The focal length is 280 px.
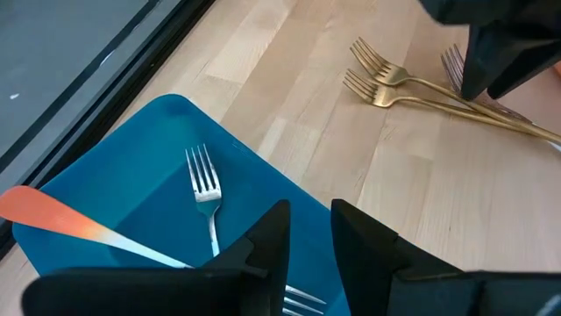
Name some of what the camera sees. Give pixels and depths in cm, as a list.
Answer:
- orange-handled fork [79,229]: 17.1 cm

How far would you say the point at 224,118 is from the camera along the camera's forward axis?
27.1 cm

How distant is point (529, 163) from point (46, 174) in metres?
0.402

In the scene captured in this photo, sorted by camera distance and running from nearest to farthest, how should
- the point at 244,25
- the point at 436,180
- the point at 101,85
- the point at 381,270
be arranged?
1. the point at 381,270
2. the point at 436,180
3. the point at 101,85
4. the point at 244,25

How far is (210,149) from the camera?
0.772ft

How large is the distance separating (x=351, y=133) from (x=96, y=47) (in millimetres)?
305

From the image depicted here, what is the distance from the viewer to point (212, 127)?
19.2 cm

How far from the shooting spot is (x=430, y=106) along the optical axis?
25.8 cm

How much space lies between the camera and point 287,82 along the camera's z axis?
28.6cm

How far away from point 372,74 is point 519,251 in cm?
18.7

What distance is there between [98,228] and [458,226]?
0.245 meters

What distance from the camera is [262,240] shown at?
70mm

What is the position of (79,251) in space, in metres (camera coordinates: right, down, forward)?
(-0.136, 0.060, 0.187)

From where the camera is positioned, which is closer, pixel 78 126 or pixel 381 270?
pixel 381 270

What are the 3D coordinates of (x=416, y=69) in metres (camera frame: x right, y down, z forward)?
(0.133, -0.090, 0.280)

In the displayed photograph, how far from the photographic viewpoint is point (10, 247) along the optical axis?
23.0 cm

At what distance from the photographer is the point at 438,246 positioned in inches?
7.91

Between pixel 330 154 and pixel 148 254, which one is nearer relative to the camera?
pixel 148 254
